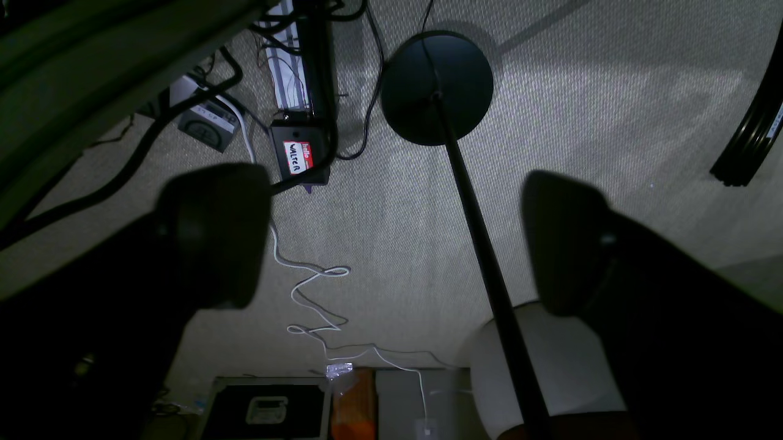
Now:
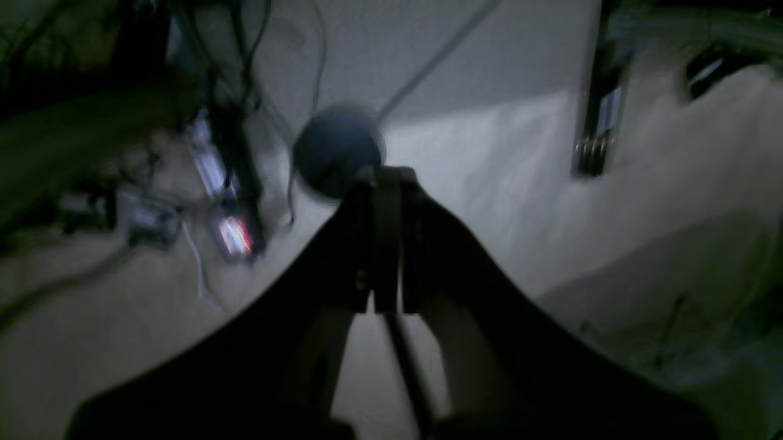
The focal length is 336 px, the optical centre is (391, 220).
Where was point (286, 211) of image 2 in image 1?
[359, 138]
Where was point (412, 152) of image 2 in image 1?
[524, 102]
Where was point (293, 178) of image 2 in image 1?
[376, 100]
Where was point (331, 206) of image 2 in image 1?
[414, 144]
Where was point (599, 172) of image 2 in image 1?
[744, 178]
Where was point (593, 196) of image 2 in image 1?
[717, 201]
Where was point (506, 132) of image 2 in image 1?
[656, 102]
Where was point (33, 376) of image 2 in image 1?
[85, 239]
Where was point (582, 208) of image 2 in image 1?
[697, 212]
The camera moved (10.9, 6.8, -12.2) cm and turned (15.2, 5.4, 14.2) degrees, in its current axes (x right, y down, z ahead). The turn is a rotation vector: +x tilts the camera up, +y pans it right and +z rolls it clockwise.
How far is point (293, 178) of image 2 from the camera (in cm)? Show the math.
Same point in image 1: (376, 100)
Lens distortion: small
Corrected for the turn = (376, 100) rotated by (-15.2, -5.4, -14.2) degrees = (329, 203)
Parallax in x = 329 - 293 = 36 px
Pixels from centre = 329 - 391 = -62 px
Depth = (focal length * move right - pixels from centre * move ahead) / parallax = (336 * 10.9 - (-62) * (-12.2)) / 36 = (3662.4 - 756.4) / 36 = 2906 / 36 = 80.7 cm
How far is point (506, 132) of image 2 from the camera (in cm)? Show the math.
Same point in image 1: (656, 102)
Lens distortion: small
Corrected for the turn = (656, 102) rotated by (-15.2, -5.4, -14.2) degrees = (571, 150)
Parallax in x = 571 - 506 = 65 px
Pixels from centre = 571 - 391 = 180 px
Depth = (focal length * move right - pixels from centre * move ahead) / parallax = (336 * 10.9 - 180 * (-12.2)) / 65 = (3662.4 - (-2196)) / 65 = 5858.4 / 65 = 90.1 cm
